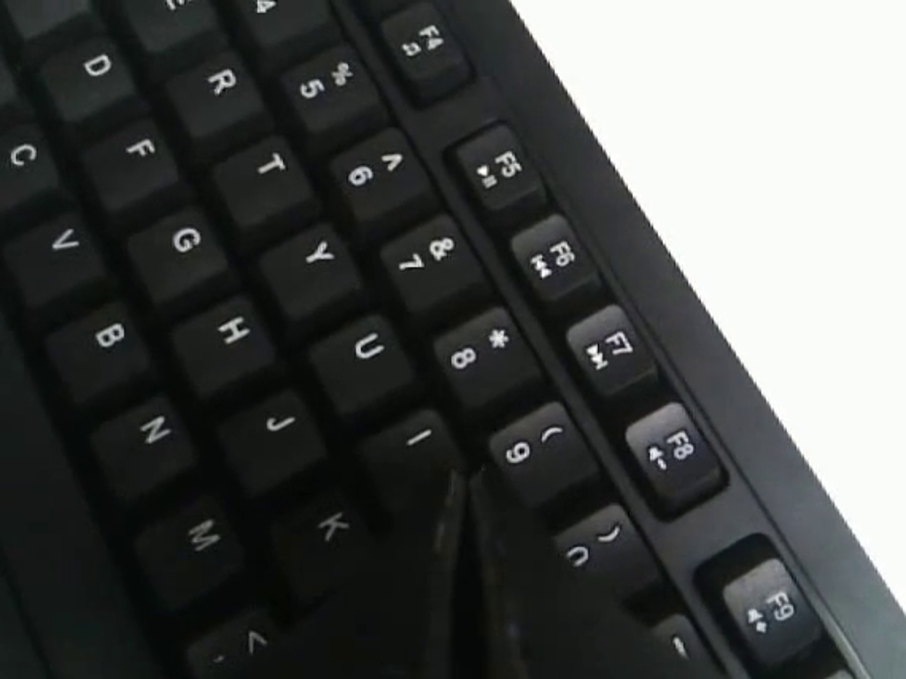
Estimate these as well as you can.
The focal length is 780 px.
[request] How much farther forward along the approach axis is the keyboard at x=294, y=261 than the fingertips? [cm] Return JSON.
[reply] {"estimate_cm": 3.4}
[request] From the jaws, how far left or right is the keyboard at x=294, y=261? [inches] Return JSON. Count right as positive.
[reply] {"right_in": -1.2}
